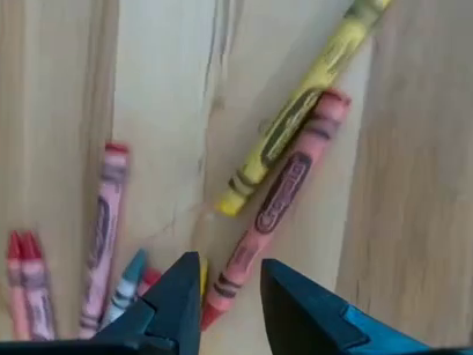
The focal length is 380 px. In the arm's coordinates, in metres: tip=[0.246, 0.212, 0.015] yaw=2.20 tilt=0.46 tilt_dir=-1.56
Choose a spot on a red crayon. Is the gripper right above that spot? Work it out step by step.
Red crayon: pixel (226, 282)
Going straight down, the gripper lands at: (257, 256)
Error right in the picture ≈ -0.011 m
Error up in the picture ≈ -0.010 m
Picture right, in the arm's axes = (cos(yaw), sin(yaw)) = (cos(2.20), sin(2.20)) = (-0.589, 0.808)
Picture up, in the arm's axes = (-sin(yaw), cos(yaw)) = (-0.808, -0.589)
Move = error right × picture right + error up × picture up = -0.011 × (-0.589, 0.808) + (-0.010) × (-0.808, -0.589) = (0.015, -0.003) m
New position = tip + move = (0.246, 0.212) + (0.015, -0.003) = (0.261, 0.209) m
Length of the move = √(0.015² + (-0.003)²) = 0.015 m
Lined up (within 0.02 m)? 0.015 < 0.02, so yes
